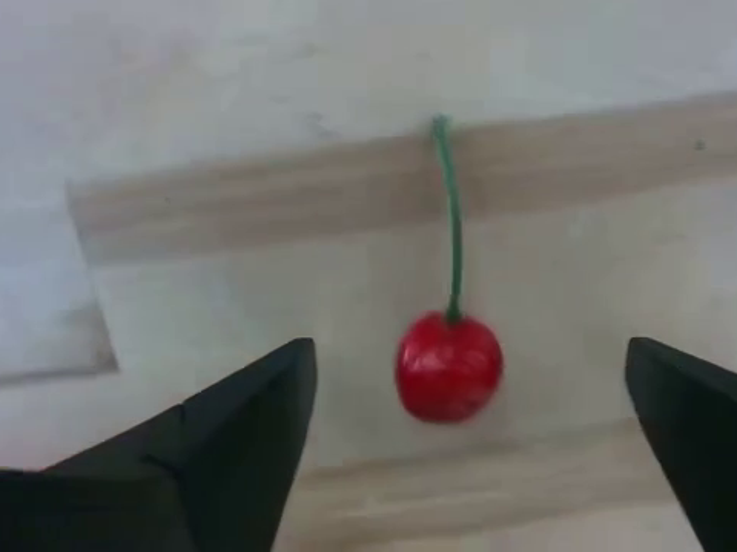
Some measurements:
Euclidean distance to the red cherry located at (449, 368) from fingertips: 0.6 inches.
